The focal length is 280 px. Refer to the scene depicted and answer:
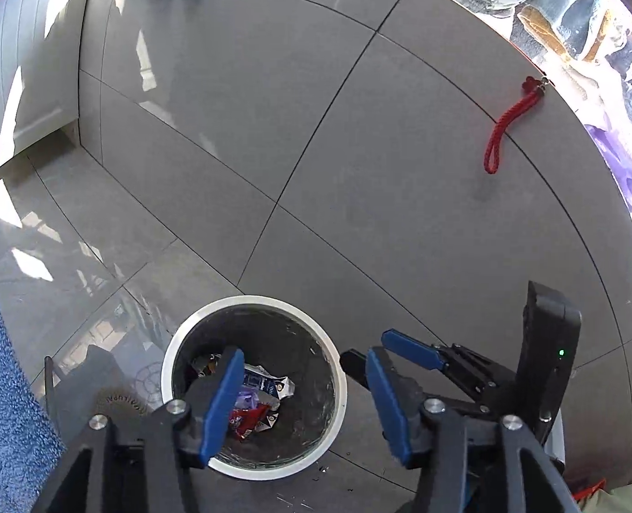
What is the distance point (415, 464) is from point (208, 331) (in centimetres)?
36.1

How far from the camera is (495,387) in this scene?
156 mm

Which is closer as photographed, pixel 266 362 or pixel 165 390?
pixel 165 390

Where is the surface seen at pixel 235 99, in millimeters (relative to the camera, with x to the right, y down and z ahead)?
(-115, -235, 354)

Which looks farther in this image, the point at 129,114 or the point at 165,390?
the point at 129,114

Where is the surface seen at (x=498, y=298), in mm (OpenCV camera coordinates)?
(268, 55, 342)

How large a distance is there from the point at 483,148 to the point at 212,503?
0.727 m

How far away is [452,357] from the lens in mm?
195

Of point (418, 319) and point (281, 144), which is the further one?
point (418, 319)

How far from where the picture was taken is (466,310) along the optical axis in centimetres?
38.4

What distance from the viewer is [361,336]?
1.803ft

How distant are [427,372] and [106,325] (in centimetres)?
70.0

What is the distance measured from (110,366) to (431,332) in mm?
636

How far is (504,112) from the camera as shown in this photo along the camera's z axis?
0.698 feet

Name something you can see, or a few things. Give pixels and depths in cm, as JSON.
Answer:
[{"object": "grey tiled floor", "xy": [355, 164], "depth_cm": 34.3}]

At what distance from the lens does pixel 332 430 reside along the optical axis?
31.9cm

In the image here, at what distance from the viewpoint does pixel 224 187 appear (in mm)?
477

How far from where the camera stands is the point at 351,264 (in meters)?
0.448
